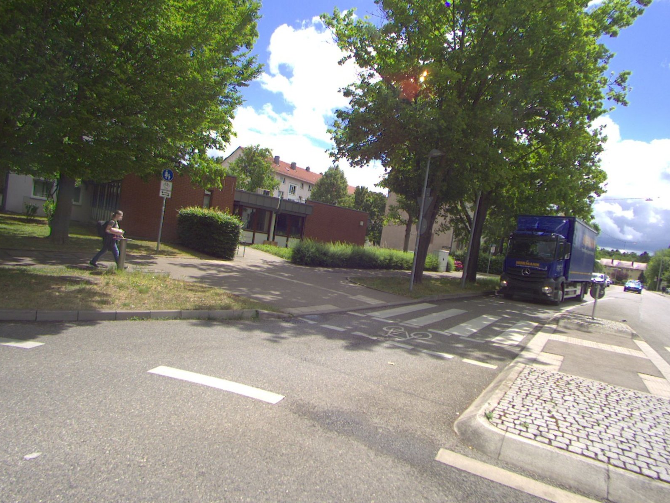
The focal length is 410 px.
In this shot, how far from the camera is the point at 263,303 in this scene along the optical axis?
9198 mm

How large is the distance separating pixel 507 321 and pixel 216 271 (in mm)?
8899

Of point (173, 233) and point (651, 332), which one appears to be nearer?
point (651, 332)

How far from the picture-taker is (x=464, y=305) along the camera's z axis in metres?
14.5

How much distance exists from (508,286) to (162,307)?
16.3m

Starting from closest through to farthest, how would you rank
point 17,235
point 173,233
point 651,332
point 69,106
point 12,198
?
1. point 69,106
2. point 651,332
3. point 17,235
4. point 173,233
5. point 12,198

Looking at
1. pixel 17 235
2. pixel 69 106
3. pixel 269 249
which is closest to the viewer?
pixel 69 106

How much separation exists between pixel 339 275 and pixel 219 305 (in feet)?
34.4

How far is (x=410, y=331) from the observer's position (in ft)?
28.6

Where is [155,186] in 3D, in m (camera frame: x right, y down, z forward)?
(-8.59, -2.99, 19.79)

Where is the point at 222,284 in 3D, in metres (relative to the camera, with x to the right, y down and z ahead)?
(-3.02, 0.85, 11.03)

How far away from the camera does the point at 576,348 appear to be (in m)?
8.71

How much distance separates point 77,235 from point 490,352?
56.8 ft

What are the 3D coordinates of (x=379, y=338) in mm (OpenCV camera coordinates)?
(821, 1542, 7637)

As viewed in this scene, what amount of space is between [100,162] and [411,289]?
432 inches

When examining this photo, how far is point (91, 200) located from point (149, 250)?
18.2 meters

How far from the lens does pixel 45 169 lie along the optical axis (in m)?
7.20

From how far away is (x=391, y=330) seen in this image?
27.8 feet

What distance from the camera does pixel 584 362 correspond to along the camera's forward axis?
7538 mm

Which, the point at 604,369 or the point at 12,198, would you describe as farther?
the point at 12,198

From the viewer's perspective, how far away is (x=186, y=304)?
758 cm

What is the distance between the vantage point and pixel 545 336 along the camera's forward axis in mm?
9658

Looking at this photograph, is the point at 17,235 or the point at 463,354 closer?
the point at 463,354
